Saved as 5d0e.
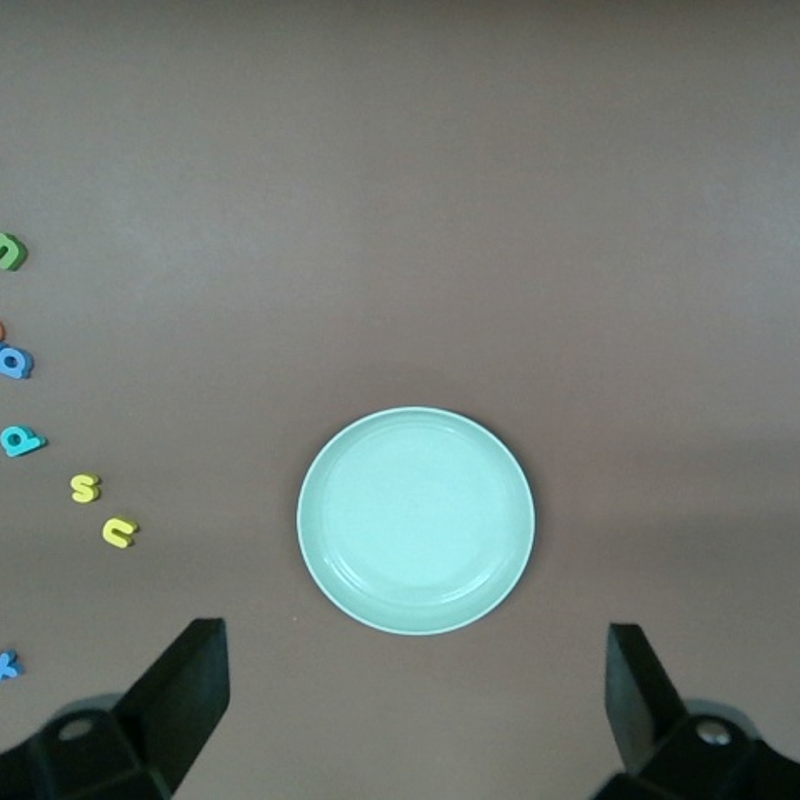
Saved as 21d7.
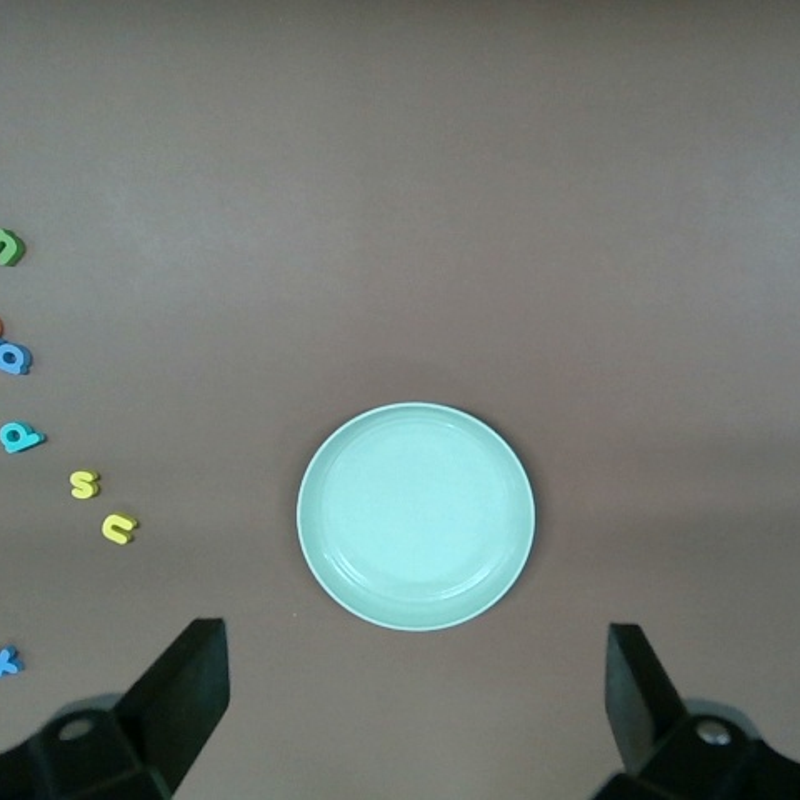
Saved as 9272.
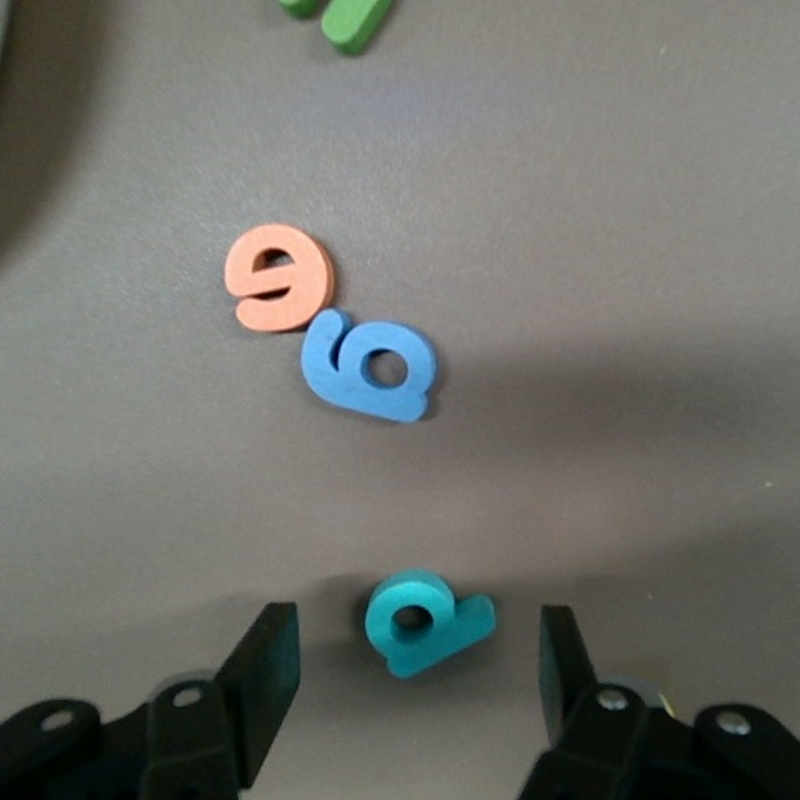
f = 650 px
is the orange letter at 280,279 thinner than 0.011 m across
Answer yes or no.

no

